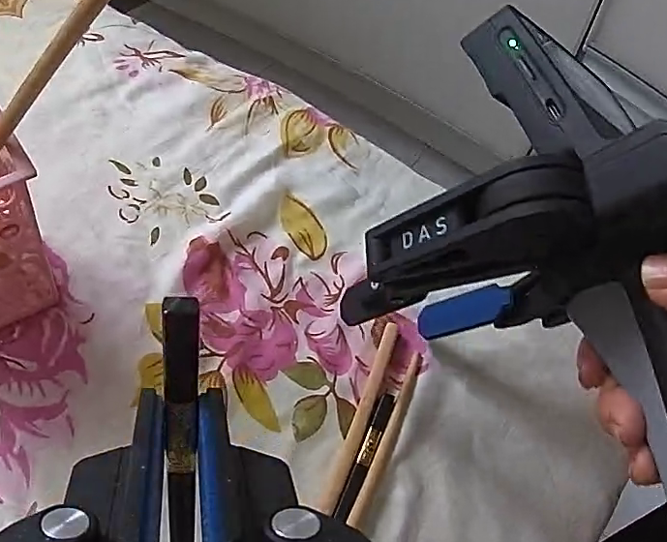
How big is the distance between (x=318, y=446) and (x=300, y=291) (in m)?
0.090

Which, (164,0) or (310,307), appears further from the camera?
(164,0)

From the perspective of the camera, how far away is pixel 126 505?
0.278 feet

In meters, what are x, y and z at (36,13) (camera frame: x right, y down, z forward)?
(-0.252, -0.233, 0.446)

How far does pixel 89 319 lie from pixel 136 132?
15.0cm

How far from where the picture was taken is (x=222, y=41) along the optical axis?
0.994 m

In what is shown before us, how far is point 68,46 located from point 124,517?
17.1 centimetres

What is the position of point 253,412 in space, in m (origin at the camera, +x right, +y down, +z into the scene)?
(-0.037, 0.069, 0.283)

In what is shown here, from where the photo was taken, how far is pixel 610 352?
0.180m

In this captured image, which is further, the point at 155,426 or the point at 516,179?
the point at 516,179

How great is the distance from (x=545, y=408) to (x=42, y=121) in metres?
0.374

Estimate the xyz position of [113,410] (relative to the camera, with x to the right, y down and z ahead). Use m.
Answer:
(-0.103, 0.068, 0.267)

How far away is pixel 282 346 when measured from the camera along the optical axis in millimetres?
308

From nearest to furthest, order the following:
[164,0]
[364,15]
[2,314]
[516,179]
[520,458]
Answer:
1. [516,179]
2. [2,314]
3. [520,458]
4. [364,15]
5. [164,0]

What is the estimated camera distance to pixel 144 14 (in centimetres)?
101.7

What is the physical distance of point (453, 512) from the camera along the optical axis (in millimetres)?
273

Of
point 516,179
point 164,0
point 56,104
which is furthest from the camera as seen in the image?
point 164,0

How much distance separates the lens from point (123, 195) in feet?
1.139

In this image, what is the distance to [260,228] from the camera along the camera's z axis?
1.151ft

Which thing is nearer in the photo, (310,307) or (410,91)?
(310,307)

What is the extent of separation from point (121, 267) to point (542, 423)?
0.250 m

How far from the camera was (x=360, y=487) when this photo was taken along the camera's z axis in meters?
0.269

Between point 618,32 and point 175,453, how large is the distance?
685 millimetres
